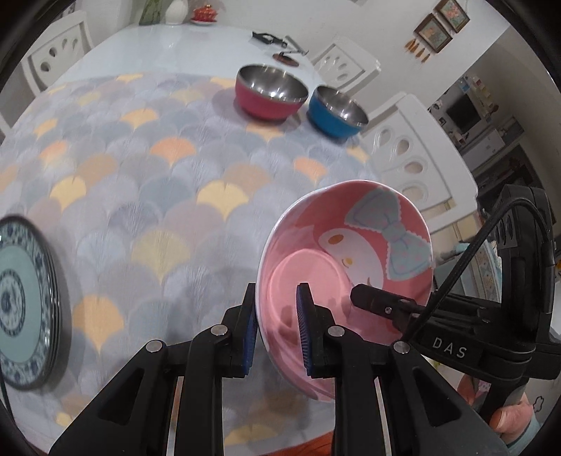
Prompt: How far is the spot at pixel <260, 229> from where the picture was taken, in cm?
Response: About 22.8 centimeters from the camera.

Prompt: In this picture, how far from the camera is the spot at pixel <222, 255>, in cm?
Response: Close to 20.0 centimeters.

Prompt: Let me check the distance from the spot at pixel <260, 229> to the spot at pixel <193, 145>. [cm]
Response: approx 13.8 centimeters

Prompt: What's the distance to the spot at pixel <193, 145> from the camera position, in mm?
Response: Maybe 239 millimeters.

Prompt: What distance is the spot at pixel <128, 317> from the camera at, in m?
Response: Somewhere near 0.141 meters.

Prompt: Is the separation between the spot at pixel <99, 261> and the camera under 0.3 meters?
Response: Yes

